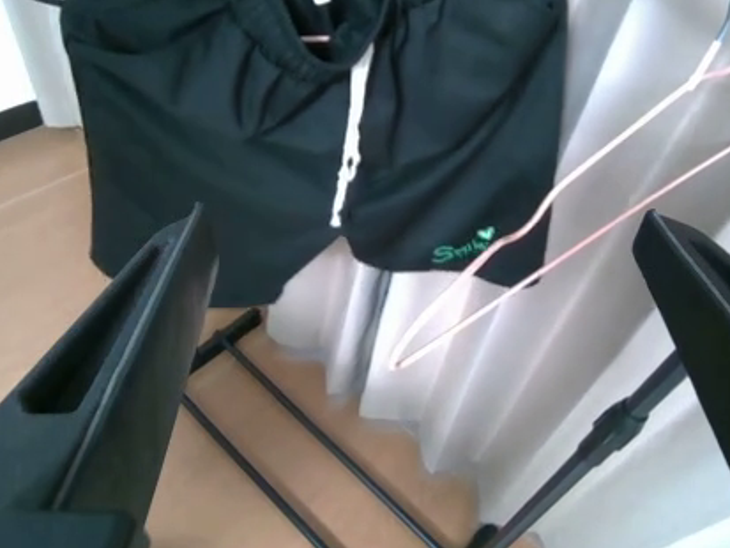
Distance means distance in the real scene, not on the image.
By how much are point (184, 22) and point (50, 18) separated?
1.137 m

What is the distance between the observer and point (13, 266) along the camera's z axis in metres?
1.456

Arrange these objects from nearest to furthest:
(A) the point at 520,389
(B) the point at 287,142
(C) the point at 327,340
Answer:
1. (B) the point at 287,142
2. (A) the point at 520,389
3. (C) the point at 327,340

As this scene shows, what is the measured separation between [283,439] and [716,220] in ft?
3.142

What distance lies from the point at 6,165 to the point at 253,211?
1.429 metres

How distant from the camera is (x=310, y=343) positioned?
1.361 metres

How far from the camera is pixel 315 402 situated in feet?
4.345

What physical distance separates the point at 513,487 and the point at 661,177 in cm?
77.2

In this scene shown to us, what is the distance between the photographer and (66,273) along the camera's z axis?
1465 millimetres

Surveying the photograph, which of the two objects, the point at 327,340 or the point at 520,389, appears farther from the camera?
the point at 327,340

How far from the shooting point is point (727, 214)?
534 millimetres

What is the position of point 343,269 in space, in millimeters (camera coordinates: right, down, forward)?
(-36, -9, 1084)

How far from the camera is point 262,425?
1.249 meters

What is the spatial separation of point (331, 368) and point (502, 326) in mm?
520

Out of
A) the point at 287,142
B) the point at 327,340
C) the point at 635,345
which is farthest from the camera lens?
the point at 327,340

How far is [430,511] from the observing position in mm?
1202

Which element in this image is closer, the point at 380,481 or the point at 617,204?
the point at 617,204

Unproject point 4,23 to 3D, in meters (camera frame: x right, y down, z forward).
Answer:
(-0.906, -0.630, 1.434)

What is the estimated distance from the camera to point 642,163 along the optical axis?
1.872 ft

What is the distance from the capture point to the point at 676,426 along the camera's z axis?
2.506 feet

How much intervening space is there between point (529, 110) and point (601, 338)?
1.201 feet

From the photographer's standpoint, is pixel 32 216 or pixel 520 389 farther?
pixel 32 216

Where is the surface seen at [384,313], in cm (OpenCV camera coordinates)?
(3.9, 7.2, 104.2)
